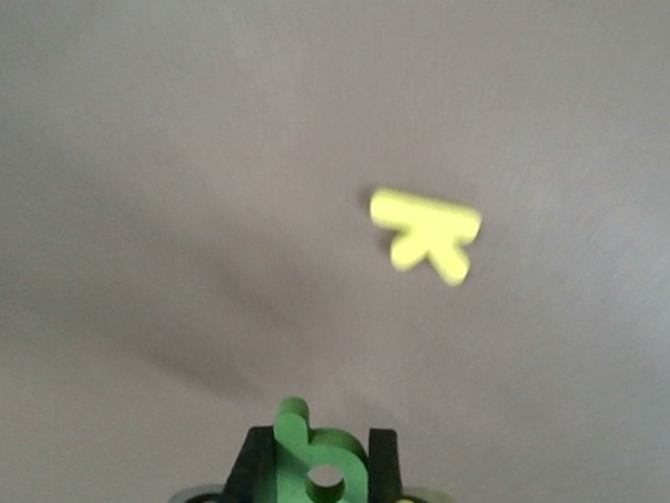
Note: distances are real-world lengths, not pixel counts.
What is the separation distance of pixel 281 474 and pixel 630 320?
0.12m

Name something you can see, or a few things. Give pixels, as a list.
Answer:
- green letter (318, 465)

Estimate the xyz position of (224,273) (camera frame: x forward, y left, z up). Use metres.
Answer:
(0.192, 0.035, -0.007)

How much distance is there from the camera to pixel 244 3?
0.17m

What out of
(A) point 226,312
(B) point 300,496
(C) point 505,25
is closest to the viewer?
(B) point 300,496

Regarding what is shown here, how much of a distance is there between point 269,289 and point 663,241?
0.13 metres

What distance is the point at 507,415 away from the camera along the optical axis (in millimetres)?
203

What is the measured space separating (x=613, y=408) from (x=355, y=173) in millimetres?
120

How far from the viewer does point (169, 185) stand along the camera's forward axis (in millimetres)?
186

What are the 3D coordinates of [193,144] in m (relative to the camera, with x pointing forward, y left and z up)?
(0.183, 0.043, 0.032)

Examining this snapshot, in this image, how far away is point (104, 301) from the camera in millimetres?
195

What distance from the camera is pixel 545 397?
0.20 meters

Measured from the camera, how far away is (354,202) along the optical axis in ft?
0.61

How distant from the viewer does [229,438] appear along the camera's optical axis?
206mm

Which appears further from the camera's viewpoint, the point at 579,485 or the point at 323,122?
the point at 579,485

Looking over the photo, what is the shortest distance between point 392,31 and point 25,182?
0.394ft

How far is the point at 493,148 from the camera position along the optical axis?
18.2 centimetres

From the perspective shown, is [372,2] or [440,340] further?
[440,340]
